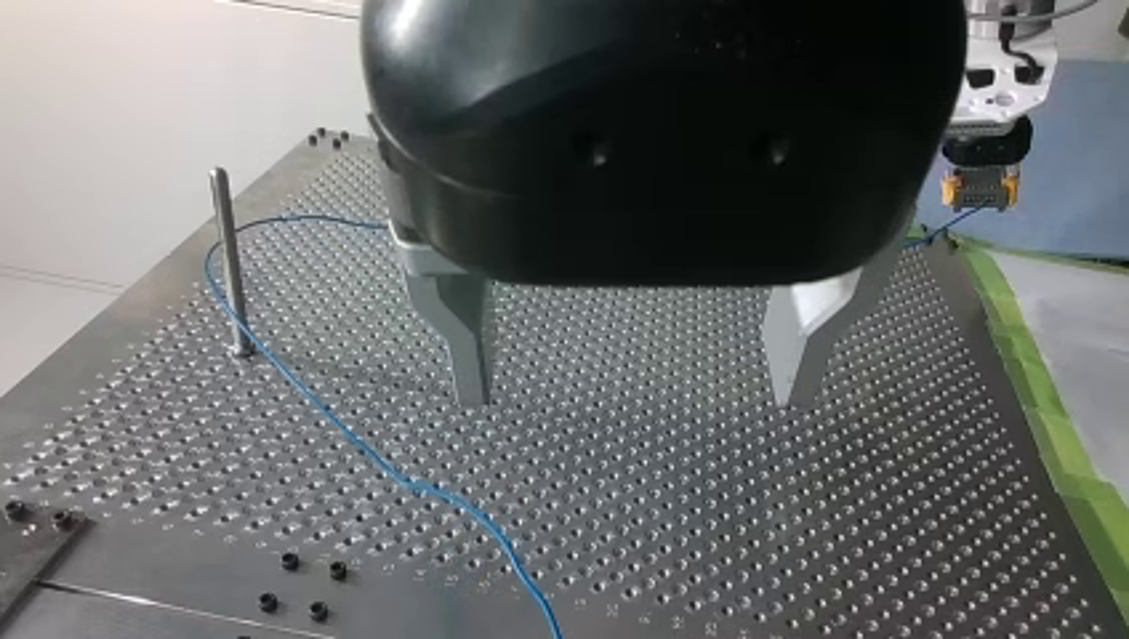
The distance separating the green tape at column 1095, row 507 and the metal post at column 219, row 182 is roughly 692 millimetres.
